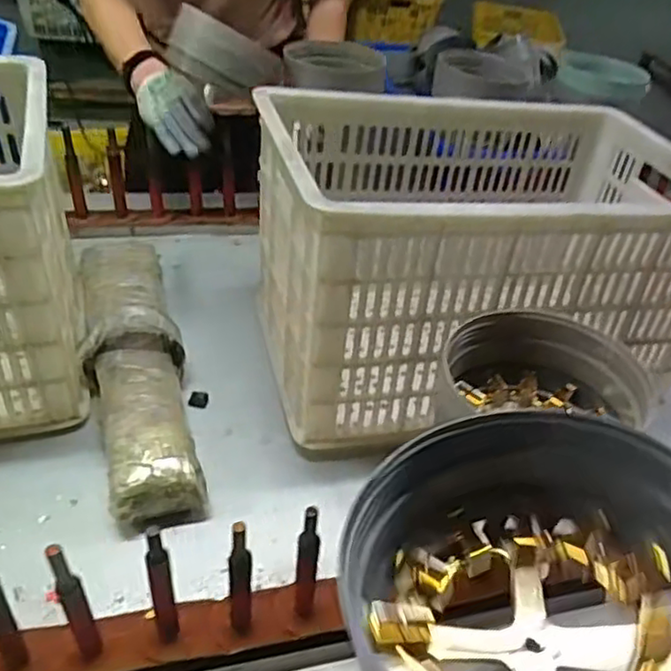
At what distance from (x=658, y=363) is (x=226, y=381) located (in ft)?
1.649

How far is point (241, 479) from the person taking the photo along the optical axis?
25.82 inches

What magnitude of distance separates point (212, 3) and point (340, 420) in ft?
2.933

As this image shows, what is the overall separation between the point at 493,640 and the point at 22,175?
0.483 m

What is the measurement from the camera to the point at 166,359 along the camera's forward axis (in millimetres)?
718

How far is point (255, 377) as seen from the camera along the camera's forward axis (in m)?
0.770

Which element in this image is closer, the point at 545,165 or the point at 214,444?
the point at 214,444

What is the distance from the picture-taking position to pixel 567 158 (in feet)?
2.969

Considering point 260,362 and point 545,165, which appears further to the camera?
point 545,165

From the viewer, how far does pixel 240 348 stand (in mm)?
813

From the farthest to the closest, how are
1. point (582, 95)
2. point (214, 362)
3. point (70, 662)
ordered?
point (582, 95), point (214, 362), point (70, 662)

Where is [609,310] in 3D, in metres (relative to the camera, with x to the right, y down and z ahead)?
(0.288, -0.026, 0.681)

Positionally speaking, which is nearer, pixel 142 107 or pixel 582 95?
pixel 142 107

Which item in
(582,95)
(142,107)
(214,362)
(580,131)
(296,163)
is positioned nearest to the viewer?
(296,163)

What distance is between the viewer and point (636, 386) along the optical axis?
43.4 centimetres

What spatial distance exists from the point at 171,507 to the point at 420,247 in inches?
12.47

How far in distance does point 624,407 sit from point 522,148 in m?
0.522

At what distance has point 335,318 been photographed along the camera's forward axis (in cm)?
58.6

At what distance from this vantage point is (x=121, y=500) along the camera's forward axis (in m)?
0.567

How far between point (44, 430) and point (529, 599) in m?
0.572

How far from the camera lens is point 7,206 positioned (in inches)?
21.41

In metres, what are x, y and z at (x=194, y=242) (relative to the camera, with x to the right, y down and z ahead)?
(-0.211, -0.138, 1.033)

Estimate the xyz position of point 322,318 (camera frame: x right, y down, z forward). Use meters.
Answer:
(-0.011, -0.014, 0.583)
